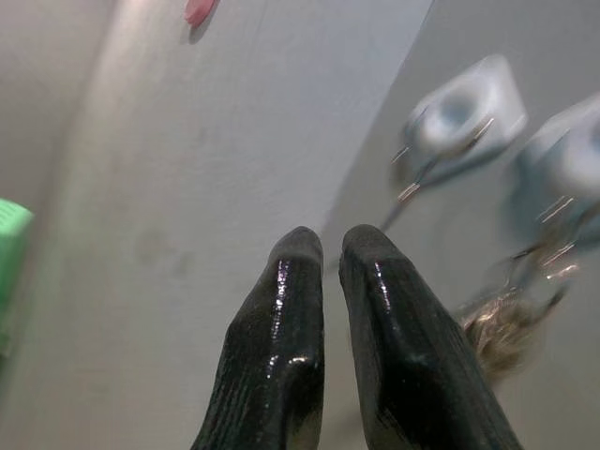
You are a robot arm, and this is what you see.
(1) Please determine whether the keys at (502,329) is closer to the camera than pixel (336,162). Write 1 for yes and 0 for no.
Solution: 1
